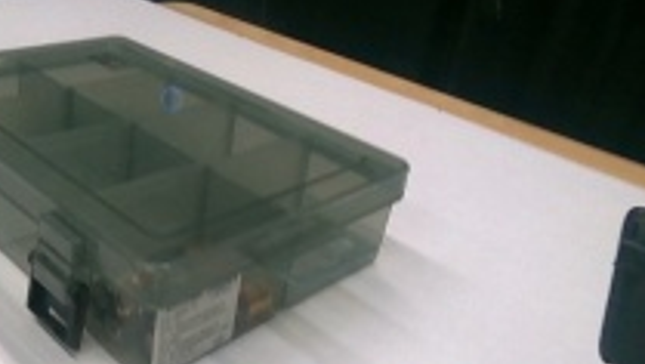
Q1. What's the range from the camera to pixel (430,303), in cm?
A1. 28 cm

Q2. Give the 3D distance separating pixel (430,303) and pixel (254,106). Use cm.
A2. 12 cm

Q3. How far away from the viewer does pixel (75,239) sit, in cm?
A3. 19 cm

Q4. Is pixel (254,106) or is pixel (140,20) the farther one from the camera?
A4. pixel (140,20)

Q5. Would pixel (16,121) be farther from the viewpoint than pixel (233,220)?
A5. yes

